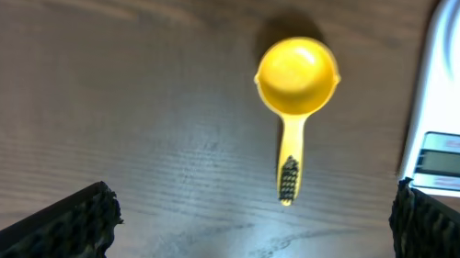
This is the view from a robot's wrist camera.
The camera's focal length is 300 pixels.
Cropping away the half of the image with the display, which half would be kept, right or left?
left
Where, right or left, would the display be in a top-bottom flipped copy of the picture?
right
